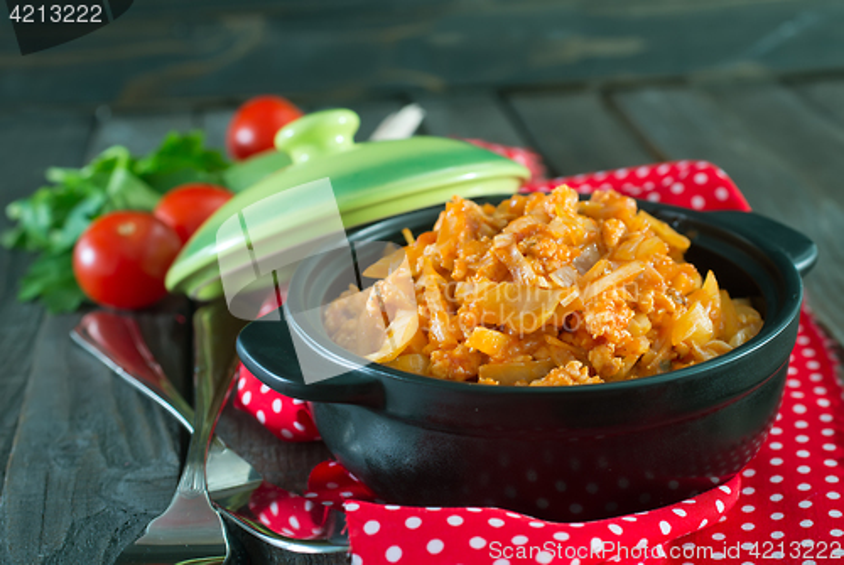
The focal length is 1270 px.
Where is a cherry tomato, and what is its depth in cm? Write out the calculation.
Pixel: (125, 258)
Edges: (80, 284), (174, 233)
Apparent size = √((174 - 80)² + (284 - 233)²) = 107 px
Physical size ≈ 4.2 cm
Depth = focal length · physical size / apparent size = 1270 · 4.2 / 107 = 49.9 cm
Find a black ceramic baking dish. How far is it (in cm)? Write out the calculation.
Pixel: (547, 424)
Edges: (259, 378), (785, 373)
Apparent size = √((785 - 259)² + (378 - 373)²) = 526 px
Physical size ≈ 14.2 cm
Depth = focal length · physical size / apparent size = 1270 · 14.2 / 526 = 34.3 cm
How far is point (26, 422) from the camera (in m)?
0.421
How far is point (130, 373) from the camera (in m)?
0.440
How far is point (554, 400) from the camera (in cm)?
32.5
